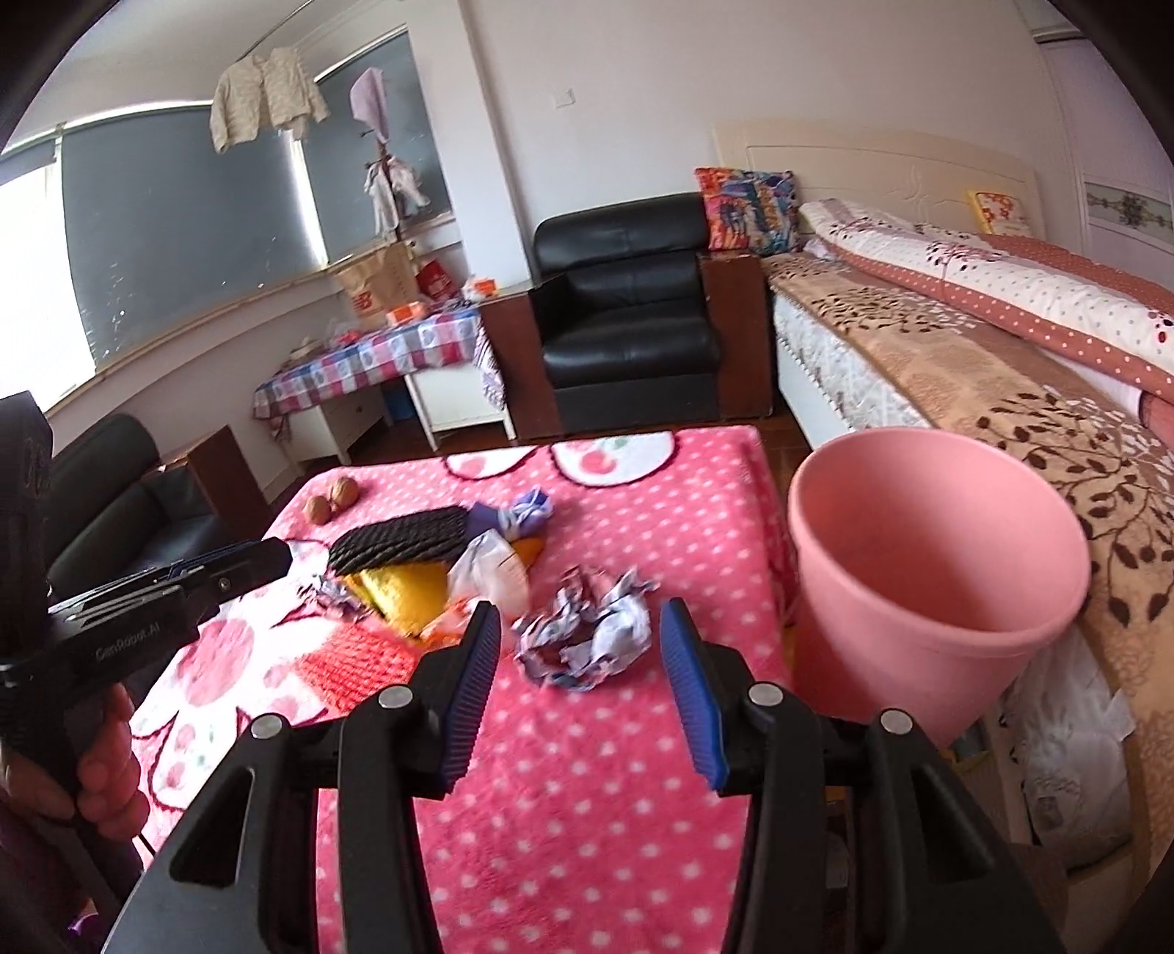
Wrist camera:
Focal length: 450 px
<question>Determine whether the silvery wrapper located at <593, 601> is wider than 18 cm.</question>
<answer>no</answer>
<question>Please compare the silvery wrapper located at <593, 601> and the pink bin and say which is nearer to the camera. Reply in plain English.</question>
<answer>Looking at the silvery wrapper located at <593, 601> and the pink bin, what sits nearer the lens is the silvery wrapper.</answer>
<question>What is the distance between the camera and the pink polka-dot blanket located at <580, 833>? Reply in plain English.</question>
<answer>Looking through the camera, the pink polka-dot blanket located at <580, 833> is about 15.5 cm away.</answer>
